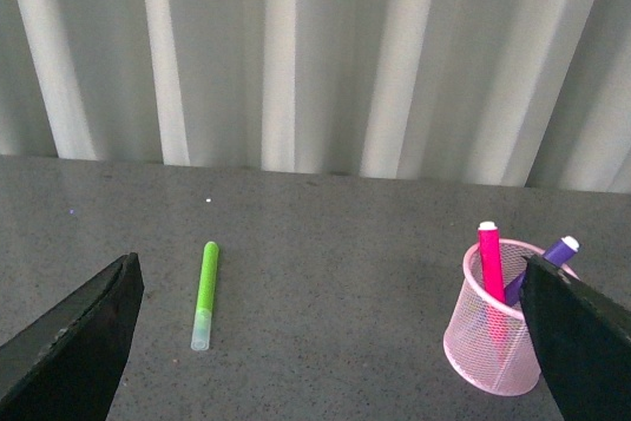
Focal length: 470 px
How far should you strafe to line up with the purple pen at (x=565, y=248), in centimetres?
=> 19.6 centimeters to the right.
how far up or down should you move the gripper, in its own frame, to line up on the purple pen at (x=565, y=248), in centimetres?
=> 14.6 centimeters down.
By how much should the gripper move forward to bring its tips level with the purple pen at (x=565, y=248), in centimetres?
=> ~19.0 centimeters.
